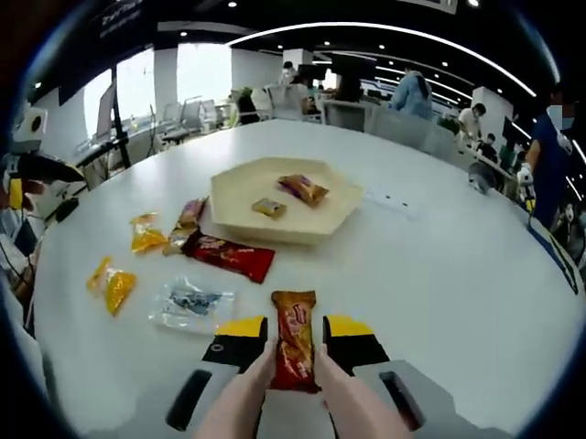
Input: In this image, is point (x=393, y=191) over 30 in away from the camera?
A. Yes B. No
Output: B. No
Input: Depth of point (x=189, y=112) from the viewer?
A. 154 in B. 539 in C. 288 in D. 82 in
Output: D. 82 in
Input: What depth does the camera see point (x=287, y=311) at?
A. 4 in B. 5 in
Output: B. 5 in
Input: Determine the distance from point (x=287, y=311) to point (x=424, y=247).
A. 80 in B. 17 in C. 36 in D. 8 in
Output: D. 8 in
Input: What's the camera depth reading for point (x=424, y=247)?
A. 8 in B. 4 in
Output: A. 8 in
